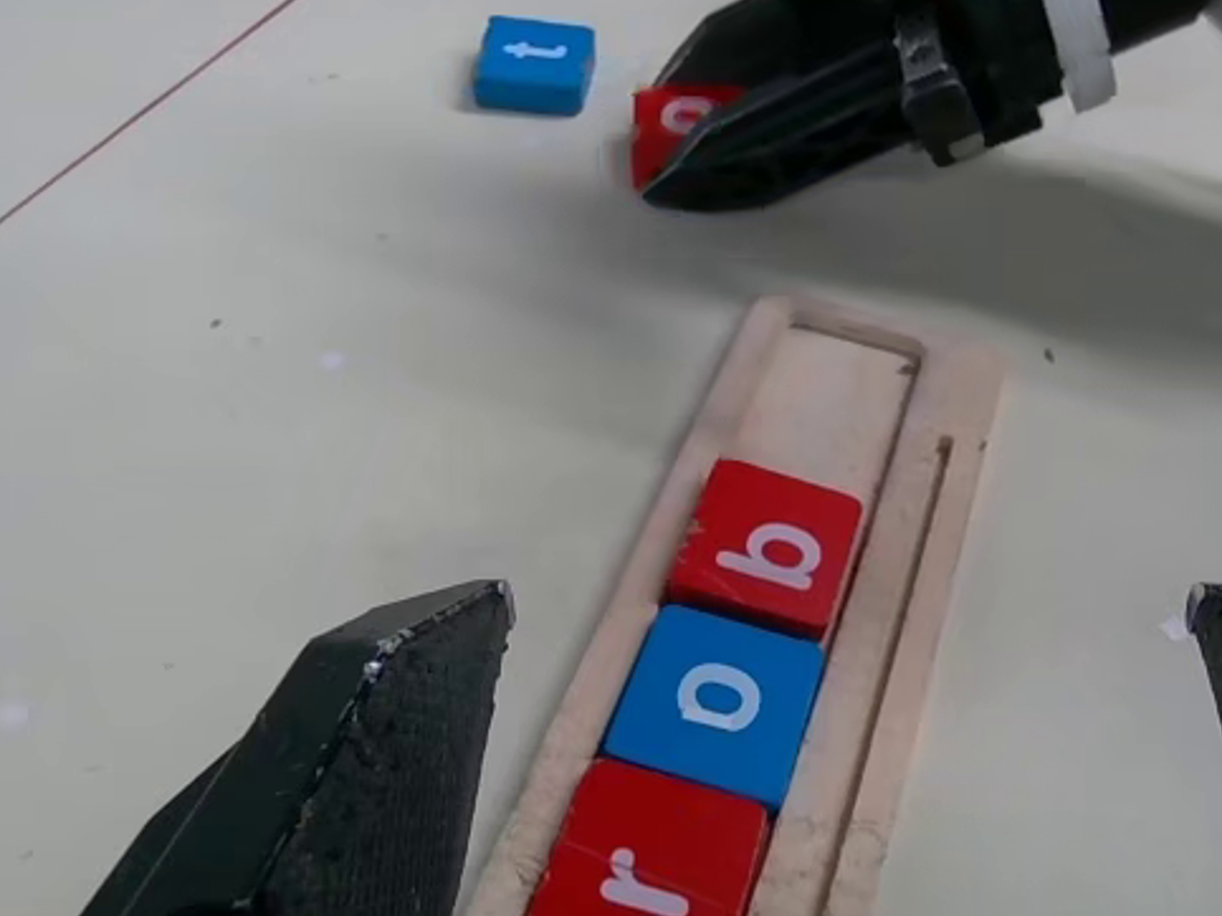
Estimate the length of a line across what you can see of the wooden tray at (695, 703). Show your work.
Real span ≈ 6.0 cm
Edges: (577, 667), (906, 769)
Apparent span = √((906 - 577)² + (769 - 667)²) = 344 px
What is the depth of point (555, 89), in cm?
26.4
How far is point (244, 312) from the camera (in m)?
0.22
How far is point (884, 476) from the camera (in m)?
0.21
